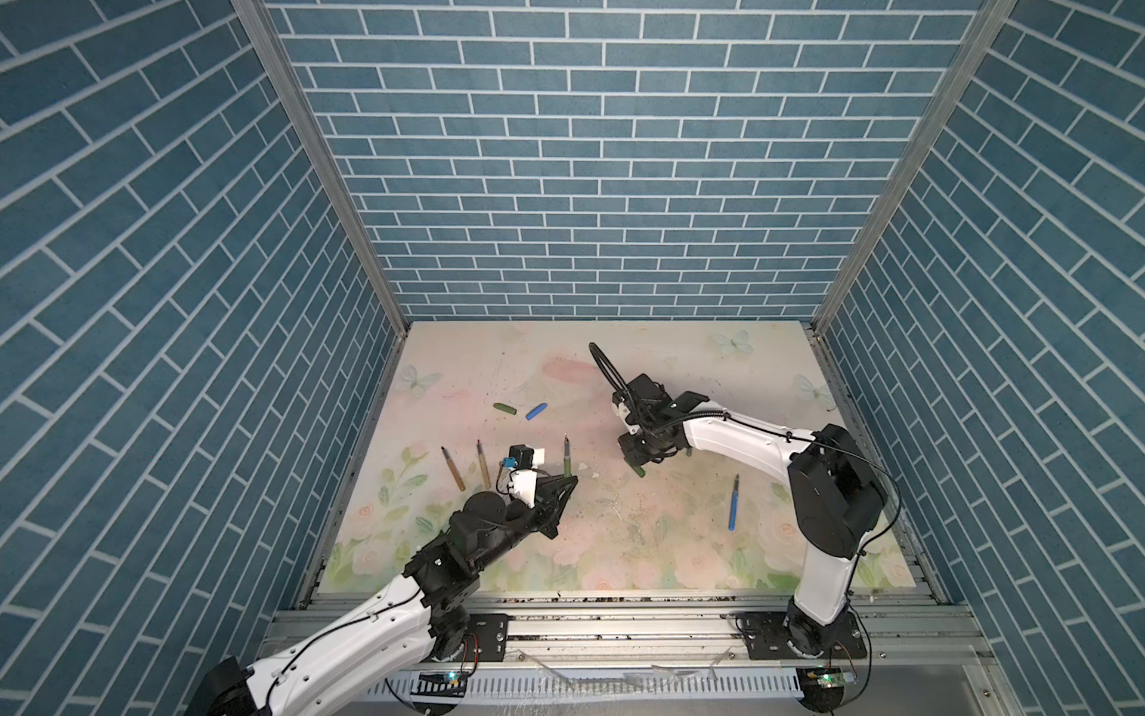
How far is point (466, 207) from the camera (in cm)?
99.4
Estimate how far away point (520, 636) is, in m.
0.761
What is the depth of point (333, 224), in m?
0.959
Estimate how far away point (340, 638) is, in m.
0.496
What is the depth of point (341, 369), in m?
0.987
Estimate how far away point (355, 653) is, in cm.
49.5
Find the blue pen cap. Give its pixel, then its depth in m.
(538, 409), 1.054 m
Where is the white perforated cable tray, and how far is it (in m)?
(478, 687), 0.712 m
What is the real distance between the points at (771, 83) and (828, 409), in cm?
71.8
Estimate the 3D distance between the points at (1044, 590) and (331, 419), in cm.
128.6
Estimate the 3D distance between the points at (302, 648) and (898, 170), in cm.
127.4
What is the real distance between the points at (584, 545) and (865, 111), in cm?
99.8
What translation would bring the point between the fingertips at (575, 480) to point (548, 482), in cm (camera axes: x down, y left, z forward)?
-0.5, 4.3, -3.2
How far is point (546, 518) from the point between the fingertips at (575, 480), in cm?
11.0
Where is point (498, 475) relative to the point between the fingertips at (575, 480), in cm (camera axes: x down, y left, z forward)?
-3.6, 10.8, -11.0
